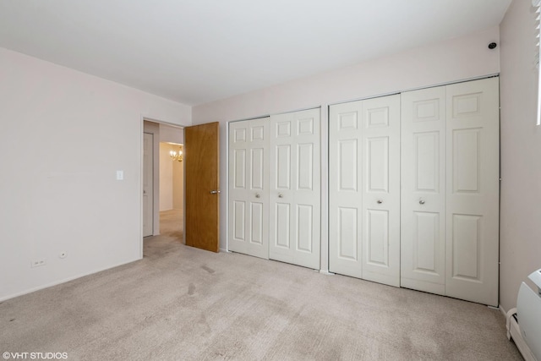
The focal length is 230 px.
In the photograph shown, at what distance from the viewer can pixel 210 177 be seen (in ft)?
12.1

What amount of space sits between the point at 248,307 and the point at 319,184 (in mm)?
1607

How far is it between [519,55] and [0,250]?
4766 millimetres

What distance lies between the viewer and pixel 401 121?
238 cm

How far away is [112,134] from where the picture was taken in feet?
10.1

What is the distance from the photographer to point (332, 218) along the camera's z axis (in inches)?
110

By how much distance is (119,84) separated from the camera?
3148mm

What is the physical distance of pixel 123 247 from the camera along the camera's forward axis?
126 inches

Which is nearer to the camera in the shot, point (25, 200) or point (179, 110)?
point (25, 200)

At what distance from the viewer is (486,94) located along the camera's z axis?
2.03 metres

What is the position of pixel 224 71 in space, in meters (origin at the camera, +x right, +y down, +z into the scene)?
(-0.57, -1.35, 2.79)

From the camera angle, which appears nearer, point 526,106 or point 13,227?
point 526,106

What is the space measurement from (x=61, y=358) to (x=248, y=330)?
1.23 m

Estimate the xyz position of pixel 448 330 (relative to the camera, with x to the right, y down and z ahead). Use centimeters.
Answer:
(138, 116, 175)

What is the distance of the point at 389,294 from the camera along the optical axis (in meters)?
2.29

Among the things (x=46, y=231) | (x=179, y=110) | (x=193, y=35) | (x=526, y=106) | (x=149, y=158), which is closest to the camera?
(x=526, y=106)

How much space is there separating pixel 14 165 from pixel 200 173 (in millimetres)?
2080

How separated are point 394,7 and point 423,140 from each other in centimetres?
123

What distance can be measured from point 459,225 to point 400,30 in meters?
1.88

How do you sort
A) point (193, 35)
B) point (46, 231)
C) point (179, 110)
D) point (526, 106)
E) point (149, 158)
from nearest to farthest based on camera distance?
1. point (526, 106)
2. point (193, 35)
3. point (46, 231)
4. point (179, 110)
5. point (149, 158)

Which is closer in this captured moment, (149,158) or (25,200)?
(25,200)

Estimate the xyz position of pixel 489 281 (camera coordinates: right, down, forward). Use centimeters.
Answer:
(197, 92, 204)

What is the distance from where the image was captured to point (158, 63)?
8.47 ft
